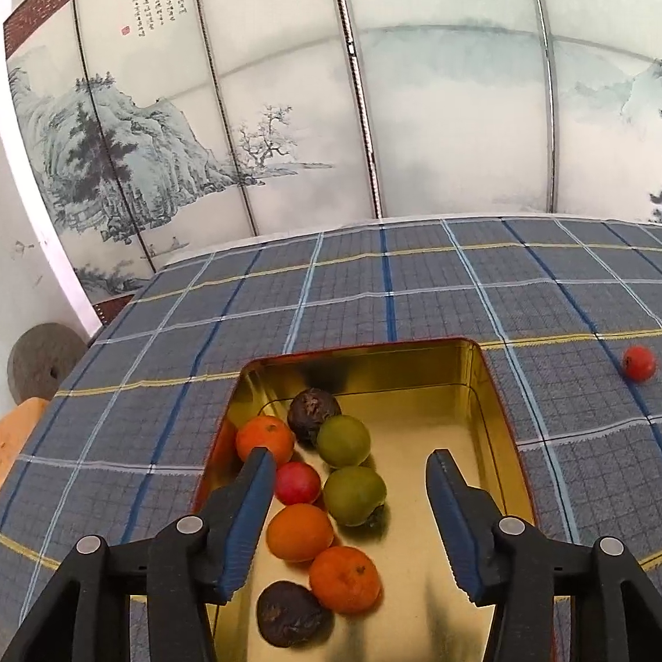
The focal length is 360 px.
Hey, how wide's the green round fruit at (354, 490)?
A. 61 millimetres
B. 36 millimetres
B

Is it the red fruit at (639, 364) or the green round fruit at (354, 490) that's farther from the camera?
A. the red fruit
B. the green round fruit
A

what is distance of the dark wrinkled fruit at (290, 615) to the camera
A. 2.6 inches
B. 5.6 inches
B

